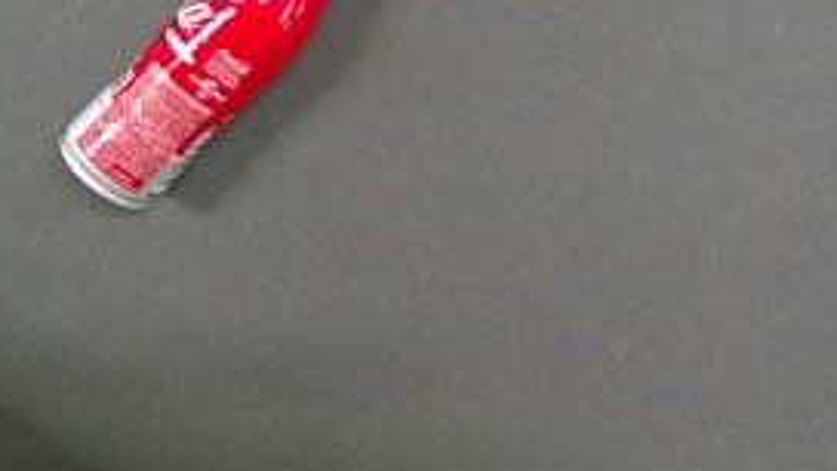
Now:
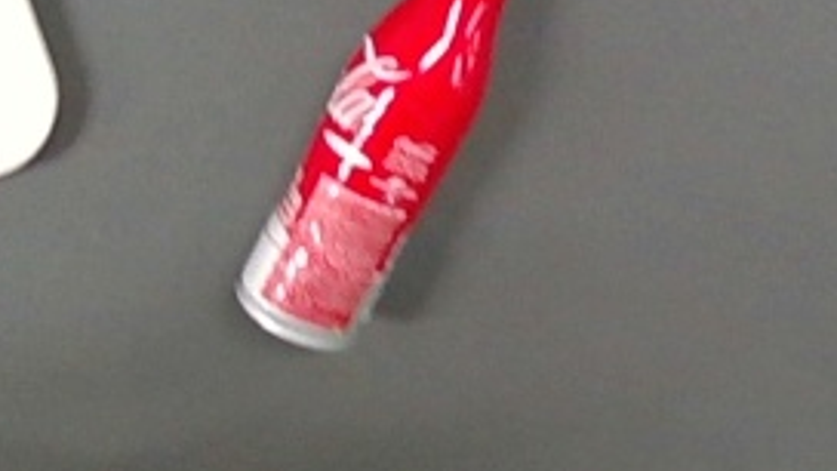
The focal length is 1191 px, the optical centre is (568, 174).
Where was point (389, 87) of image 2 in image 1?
[229, 7]
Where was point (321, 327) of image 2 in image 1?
[118, 185]
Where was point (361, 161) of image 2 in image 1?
[188, 60]
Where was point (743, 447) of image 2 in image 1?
[443, 404]
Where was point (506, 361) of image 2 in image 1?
[268, 270]
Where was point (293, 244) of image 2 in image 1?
[115, 111]
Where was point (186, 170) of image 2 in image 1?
[56, 33]
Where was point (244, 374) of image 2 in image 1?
[51, 215]
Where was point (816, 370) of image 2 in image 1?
[521, 356]
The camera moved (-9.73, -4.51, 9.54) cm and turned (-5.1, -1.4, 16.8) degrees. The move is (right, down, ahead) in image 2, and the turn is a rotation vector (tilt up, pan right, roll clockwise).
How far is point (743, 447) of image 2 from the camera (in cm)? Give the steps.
Same point in image 1: (443, 404)
Lens distortion: small
With the camera's turn undone = (443, 404) rotated by (5.1, 1.4, -16.8) degrees = (529, 318)
Disparity in x = 529 − 743 = -214 px
Pixels from centre = 529 − 568 = -39 px
Depth = (focal length × move right − pixels from centre × move ahead) / disparity = (1191 × (-9.73) − (-39) × 9.54) / (-214) = (-11588.43 − (-372.06)) / (-214) = -11216.37 / (-214) = 52.4 cm
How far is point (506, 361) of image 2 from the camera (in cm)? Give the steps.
Same point in image 1: (268, 270)
Lens distortion: small
With the camera's turn undone = (268, 270) rotated by (5.1, 1.4, -16.8) degrees = (325, 242)
Disparity in x = 325 − 506 = -181 px
Pixels from centre = 325 − 568 = -243 px
Depth = (focal length × move right − pixels from centre × move ahead) / disparity = (1191 × (-9.73) − (-243) × 9.54) / (-181) = (-11588.43 − (-2318.22)) / (-181) = -9270.21 / (-181) = 51.2 cm
